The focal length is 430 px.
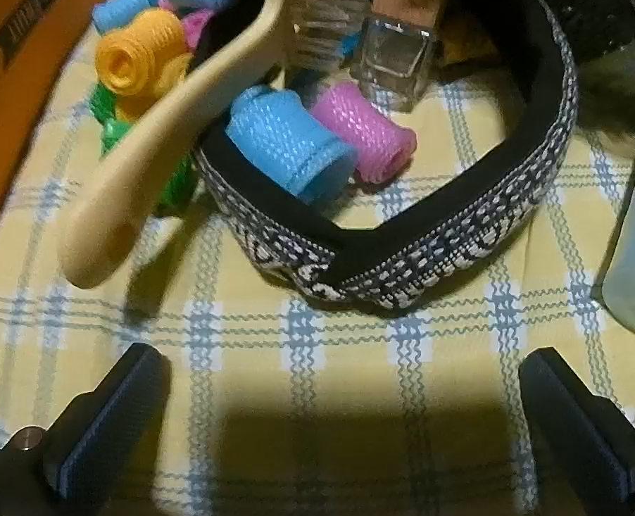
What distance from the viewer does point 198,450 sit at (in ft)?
0.345

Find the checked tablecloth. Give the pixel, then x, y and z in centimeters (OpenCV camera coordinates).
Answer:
(495,352), at (4.9, 2.7, 11.1)

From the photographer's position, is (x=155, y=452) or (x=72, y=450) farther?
(x=155, y=452)

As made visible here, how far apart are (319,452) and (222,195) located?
0.236 ft

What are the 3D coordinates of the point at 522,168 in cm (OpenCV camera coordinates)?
(5.2, -2.2, 9.9)

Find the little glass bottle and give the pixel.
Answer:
(395,57)

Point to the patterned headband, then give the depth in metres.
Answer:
[425,241], 0.099 metres

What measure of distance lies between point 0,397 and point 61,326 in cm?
3.6

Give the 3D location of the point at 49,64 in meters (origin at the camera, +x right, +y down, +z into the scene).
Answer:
(-0.139, -0.094, 0.174)

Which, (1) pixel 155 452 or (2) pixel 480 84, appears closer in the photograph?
(1) pixel 155 452

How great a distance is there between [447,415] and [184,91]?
109mm

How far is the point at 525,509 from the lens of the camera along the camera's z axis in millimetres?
90

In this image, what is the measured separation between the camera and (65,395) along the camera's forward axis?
112 mm

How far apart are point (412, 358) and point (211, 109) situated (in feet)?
0.288

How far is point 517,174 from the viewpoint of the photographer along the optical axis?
0.324 feet

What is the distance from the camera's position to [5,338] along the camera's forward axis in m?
0.122

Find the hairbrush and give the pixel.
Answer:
(217, 63)

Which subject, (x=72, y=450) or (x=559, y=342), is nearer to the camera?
(x=72, y=450)

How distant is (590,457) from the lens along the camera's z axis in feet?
0.221

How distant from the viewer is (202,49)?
0.127 meters

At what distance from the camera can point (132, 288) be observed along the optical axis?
5.03 inches
